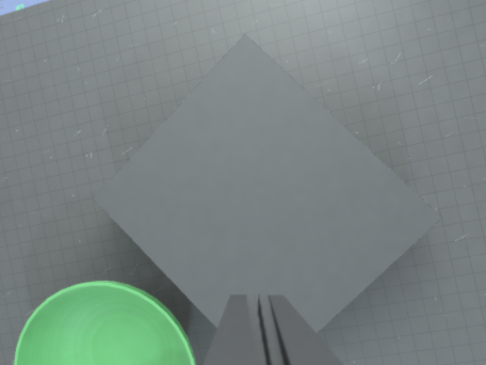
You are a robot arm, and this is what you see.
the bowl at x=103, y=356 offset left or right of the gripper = left: 13.6 centimeters
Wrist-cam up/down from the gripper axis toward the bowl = down
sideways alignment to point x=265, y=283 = right: 3.3 centimeters
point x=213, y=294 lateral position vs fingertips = left: 1.2 centimeters
